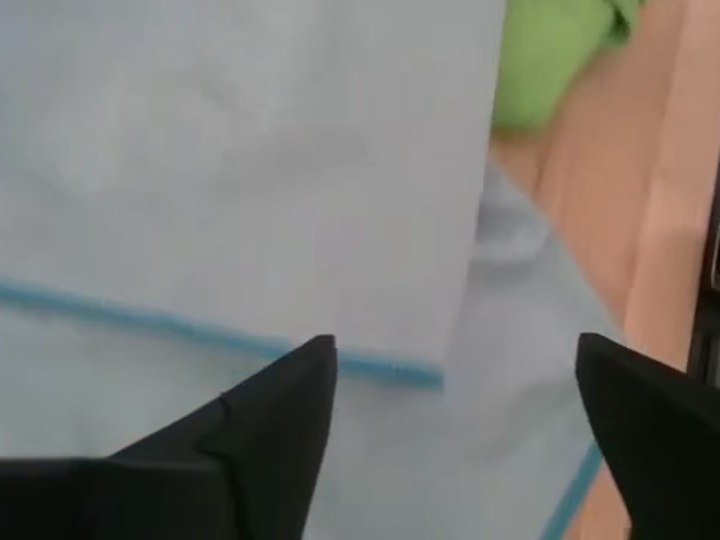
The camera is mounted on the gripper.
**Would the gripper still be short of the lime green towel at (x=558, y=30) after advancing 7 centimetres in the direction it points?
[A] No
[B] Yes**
[B]

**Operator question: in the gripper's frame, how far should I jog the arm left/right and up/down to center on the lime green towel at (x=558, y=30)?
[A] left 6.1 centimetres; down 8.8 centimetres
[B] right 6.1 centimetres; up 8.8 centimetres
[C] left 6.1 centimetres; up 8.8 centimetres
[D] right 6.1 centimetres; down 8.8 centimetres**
[B]

